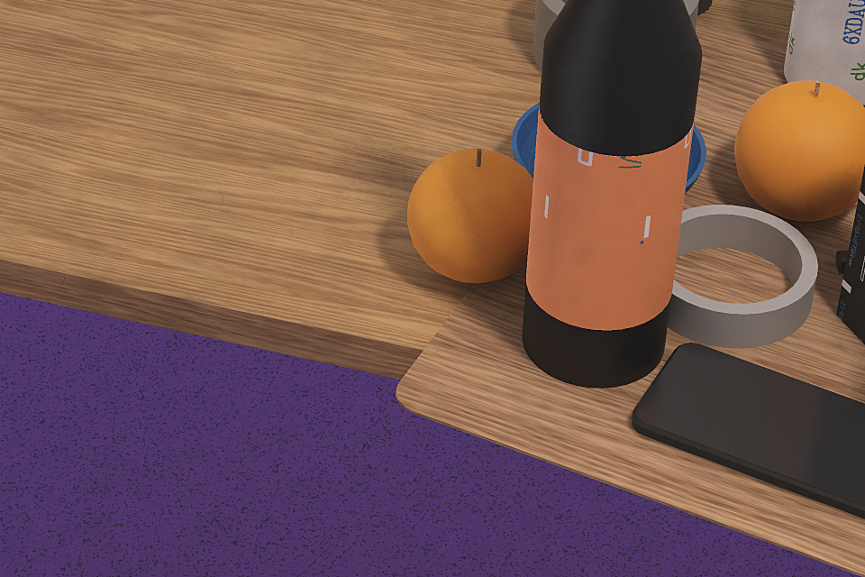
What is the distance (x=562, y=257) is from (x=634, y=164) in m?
0.071

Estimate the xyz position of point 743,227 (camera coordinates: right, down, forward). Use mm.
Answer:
(172, -34, 1277)

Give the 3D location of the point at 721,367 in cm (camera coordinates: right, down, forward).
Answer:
(15.0, 4.1, 120.0)

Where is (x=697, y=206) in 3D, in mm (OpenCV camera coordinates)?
(151, -47, 1317)

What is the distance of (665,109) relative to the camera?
108.9 cm

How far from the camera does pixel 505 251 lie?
1222mm

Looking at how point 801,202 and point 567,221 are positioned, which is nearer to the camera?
point 567,221

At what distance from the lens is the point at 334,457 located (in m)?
2.381

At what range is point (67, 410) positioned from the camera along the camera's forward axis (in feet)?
7.945

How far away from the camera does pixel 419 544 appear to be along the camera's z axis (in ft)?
7.514

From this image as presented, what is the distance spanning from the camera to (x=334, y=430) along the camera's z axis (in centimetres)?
241.2

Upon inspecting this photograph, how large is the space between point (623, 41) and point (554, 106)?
0.174ft

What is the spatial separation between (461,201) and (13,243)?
0.838ft

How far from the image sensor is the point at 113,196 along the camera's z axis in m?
1.310

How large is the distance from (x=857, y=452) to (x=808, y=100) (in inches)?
8.63

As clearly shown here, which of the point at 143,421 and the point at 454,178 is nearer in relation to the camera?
the point at 454,178

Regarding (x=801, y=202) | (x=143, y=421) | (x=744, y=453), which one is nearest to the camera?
(x=744, y=453)

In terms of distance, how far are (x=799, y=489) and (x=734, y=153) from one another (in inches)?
9.43

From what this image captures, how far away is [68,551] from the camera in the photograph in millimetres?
2269

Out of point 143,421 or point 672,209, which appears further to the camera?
point 143,421

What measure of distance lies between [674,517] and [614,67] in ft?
4.295

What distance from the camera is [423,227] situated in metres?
1.226

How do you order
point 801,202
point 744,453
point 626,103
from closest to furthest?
point 626,103 → point 744,453 → point 801,202
